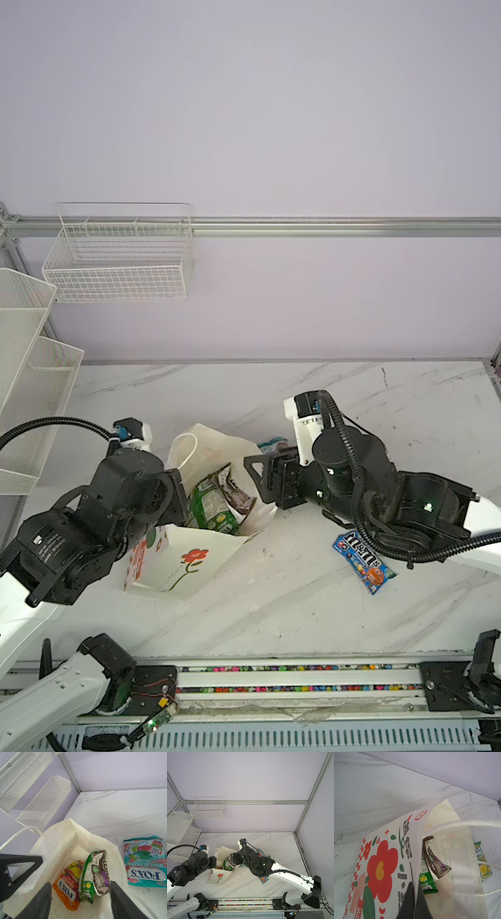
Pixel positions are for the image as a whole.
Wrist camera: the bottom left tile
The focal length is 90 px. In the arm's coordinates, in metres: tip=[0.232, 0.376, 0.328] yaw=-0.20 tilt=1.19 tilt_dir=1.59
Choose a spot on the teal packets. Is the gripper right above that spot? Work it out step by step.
Teal packets: pixel (145, 866)
Going straight down, the gripper lands at: (122, 903)
Gap right in the picture ≈ 0.101 m
Gap up in the picture ≈ 0.087 m
Picture right, in the arm's axes = (cos(yaw), sin(yaw)) = (cos(-0.20), sin(-0.20)) = (0.980, -0.199)
Picture up, in the arm's axes = (-sin(yaw), cos(yaw)) = (0.199, 0.980)
Move = gap right · picture right + gap up · picture up = 0.101 · (0.980, -0.199) + 0.087 · (0.199, 0.980) = (0.116, 0.065) m
Target = tip + move = (0.232, 0.376) + (0.116, 0.065) = (0.348, 0.441) m
Distance to move = √(0.116² + 0.065²) = 0.133 m
Lined up (within 0.02 m)? 0.133 ≥ 0.02, so no
